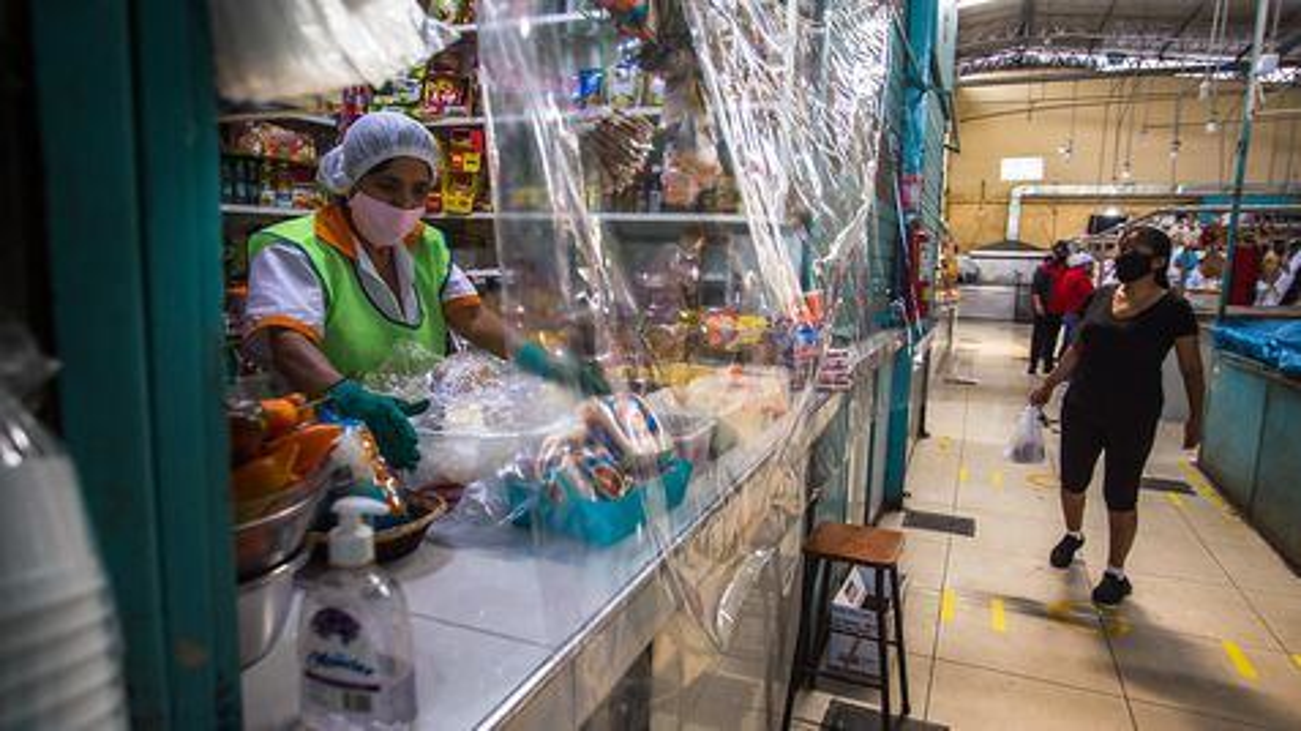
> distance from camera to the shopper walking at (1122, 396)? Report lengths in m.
Roughly 4.032 m from the viewpoint.
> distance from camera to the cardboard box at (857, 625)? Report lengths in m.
Roughly 3.225 m from the viewpoint.
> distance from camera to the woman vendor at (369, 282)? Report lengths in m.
Roughly 2.483 m from the viewpoint.
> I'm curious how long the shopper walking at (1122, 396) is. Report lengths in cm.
Estimated 153.0 cm.
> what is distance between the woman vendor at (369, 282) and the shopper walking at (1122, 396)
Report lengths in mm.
Best guess: 3065 mm.
